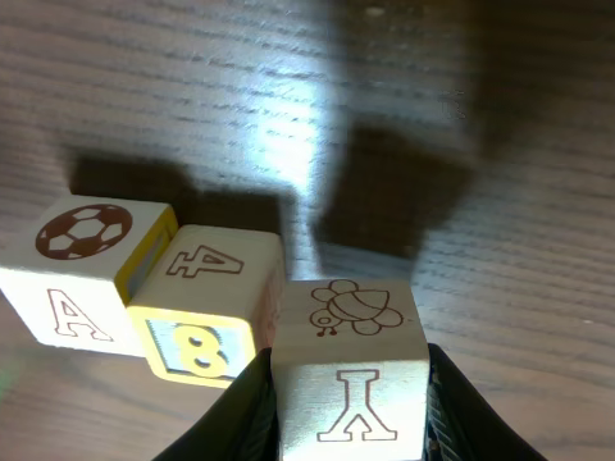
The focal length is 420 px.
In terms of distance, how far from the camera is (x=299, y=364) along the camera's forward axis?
7.8 centimetres

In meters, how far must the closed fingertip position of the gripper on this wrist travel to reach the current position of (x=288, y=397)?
0.018

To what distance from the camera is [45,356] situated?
0.592ft

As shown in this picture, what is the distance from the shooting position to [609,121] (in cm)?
7.9

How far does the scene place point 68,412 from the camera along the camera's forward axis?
0.214 m

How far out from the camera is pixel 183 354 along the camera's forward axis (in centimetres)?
10.1

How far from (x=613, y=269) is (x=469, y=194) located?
4.5 cm

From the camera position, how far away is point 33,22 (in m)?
0.091

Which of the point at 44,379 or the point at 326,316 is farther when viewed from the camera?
the point at 44,379

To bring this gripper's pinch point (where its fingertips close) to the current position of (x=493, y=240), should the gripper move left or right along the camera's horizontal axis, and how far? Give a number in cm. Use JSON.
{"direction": "right", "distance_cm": 3.9}

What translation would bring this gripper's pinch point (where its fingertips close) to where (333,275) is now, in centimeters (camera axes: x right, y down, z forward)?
(0.0, -2.1, 2.6)

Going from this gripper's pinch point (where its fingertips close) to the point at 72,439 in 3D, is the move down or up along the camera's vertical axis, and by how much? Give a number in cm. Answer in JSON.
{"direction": "down", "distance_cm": 7.9}

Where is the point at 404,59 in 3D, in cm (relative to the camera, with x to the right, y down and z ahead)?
(1.9, -3.4, 8.0)

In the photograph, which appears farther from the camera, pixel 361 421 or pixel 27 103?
pixel 27 103

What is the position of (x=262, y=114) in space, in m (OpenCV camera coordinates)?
(-0.010, -0.026, 0.093)

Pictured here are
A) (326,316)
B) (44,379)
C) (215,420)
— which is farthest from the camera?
(44,379)

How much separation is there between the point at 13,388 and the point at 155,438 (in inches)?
2.71

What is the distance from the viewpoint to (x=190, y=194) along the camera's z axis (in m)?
0.111

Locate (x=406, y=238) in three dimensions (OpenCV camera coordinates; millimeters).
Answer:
(26, 2, 107)

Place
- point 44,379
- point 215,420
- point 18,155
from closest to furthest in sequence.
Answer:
point 215,420, point 18,155, point 44,379

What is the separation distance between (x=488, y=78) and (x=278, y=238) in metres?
0.064

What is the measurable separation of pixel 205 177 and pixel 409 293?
0.058 m

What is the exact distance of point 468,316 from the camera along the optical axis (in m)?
0.121

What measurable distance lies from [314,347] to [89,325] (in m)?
0.057

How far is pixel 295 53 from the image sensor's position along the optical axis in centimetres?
8.4

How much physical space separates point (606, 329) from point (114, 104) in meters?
0.145

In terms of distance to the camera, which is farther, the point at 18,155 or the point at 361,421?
the point at 18,155
